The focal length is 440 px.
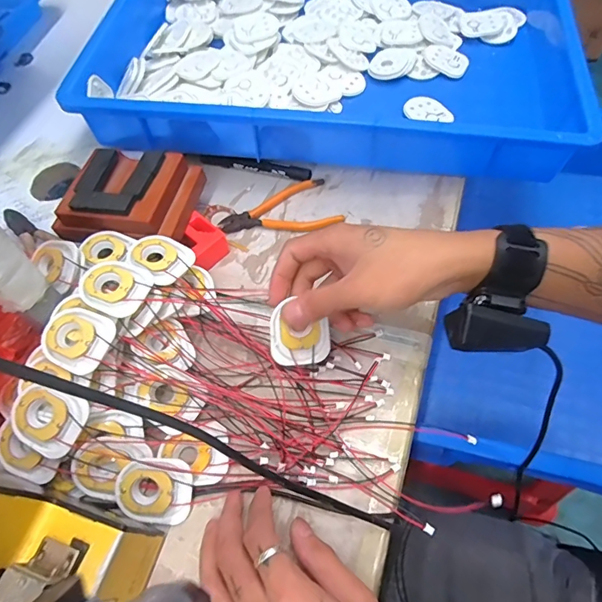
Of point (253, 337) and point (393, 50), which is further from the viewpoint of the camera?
point (393, 50)

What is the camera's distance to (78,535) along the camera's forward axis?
269 millimetres

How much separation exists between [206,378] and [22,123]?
1.485 ft

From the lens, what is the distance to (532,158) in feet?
1.431

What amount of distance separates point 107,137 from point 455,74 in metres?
0.434

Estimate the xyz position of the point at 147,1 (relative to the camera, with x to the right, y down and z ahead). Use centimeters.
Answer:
(-21.4, -41.7, 61.6)

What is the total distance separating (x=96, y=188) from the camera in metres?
0.431

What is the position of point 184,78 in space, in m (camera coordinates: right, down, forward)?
(-0.140, -0.266, 0.530)

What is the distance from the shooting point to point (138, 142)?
0.508m

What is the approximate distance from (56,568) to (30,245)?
0.321 meters

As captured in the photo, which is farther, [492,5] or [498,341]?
[492,5]

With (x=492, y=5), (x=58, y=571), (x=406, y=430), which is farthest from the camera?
(x=492, y=5)

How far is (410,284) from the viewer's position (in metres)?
0.313

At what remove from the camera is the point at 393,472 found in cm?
33.9

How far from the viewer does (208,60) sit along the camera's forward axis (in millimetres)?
553

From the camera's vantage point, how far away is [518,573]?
1.373ft

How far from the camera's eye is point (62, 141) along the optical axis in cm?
54.5

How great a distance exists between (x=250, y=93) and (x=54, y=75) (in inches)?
12.82

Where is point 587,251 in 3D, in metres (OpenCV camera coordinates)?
(0.200, -0.035, 0.308)

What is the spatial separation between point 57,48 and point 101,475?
25.14 inches

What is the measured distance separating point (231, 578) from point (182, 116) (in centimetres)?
41.8

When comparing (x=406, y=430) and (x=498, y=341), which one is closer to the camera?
(x=498, y=341)

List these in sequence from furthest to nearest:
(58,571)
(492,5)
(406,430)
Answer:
(492,5)
(406,430)
(58,571)
